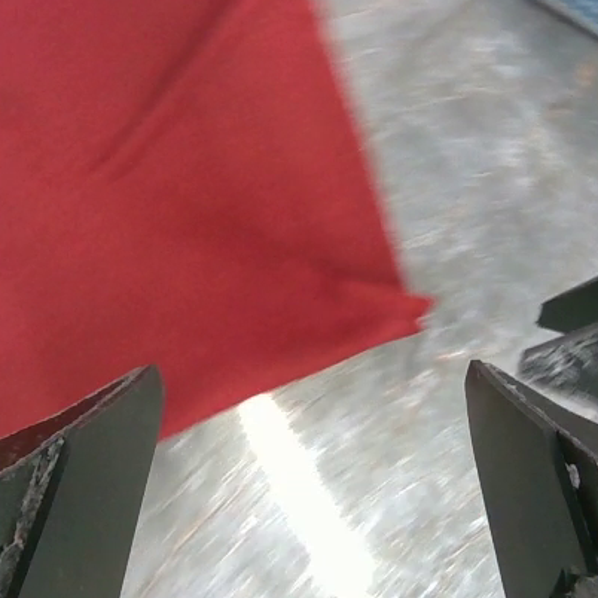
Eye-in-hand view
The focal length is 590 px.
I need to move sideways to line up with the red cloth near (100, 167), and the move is 97 mm to the left.
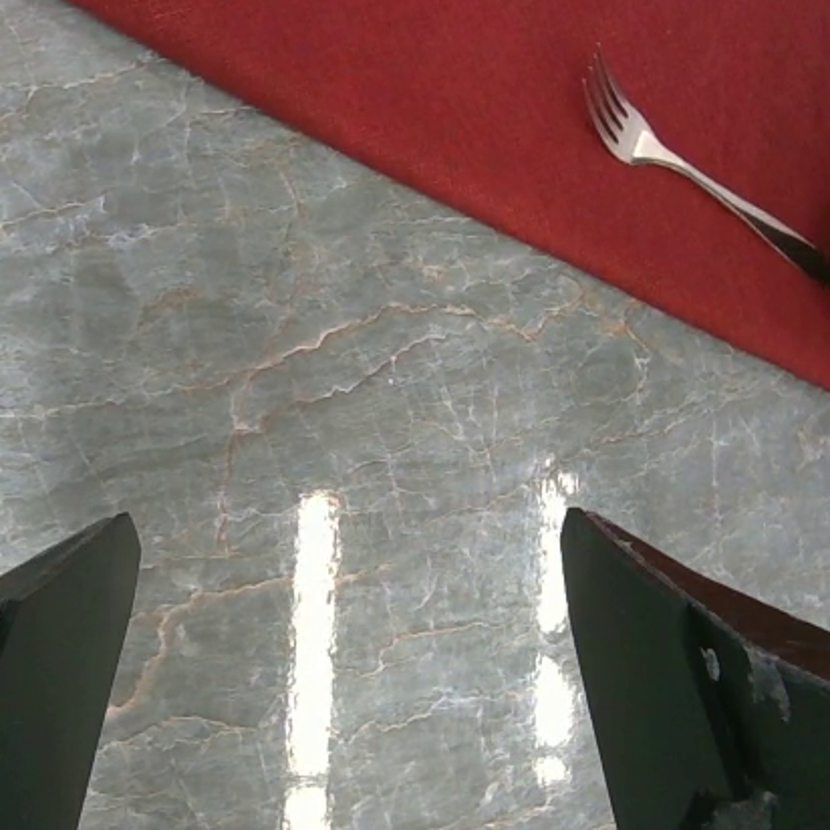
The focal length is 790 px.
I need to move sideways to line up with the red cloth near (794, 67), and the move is 229 mm to the right.
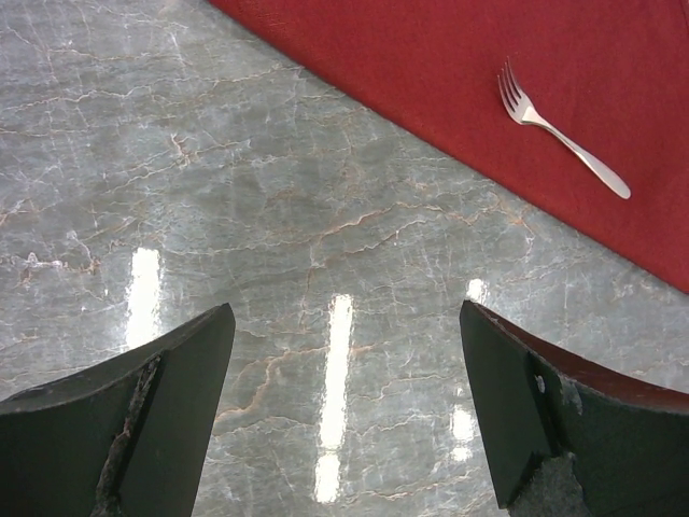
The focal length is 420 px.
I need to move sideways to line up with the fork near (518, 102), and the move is 144 mm to the right.
